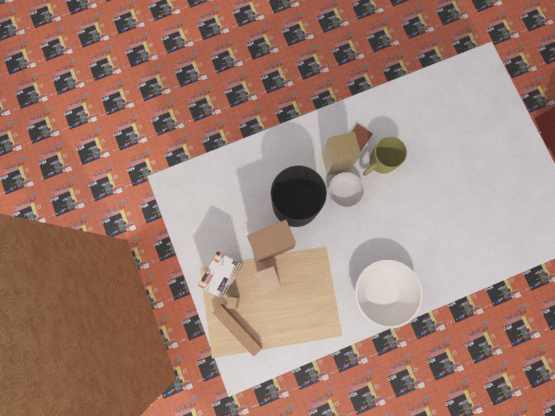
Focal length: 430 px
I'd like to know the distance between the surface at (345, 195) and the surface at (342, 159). 6 in.
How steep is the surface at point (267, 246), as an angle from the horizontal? 0 deg.
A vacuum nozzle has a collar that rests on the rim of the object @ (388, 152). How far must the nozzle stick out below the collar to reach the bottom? 3 in.
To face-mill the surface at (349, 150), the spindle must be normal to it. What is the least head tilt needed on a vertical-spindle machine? 0 deg.
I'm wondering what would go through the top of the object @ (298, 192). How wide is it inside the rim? 5 in.
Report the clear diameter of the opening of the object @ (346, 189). 3 in.
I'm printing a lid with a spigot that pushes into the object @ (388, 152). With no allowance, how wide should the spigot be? 3 in.
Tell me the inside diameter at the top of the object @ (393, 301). 6 in.
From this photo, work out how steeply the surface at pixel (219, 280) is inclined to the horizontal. 0 deg.
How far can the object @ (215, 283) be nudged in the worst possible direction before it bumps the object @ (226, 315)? 1 in.
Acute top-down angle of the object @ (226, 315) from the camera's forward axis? 44 deg.
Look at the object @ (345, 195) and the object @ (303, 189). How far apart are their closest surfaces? 1 in.
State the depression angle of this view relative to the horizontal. 81 deg.
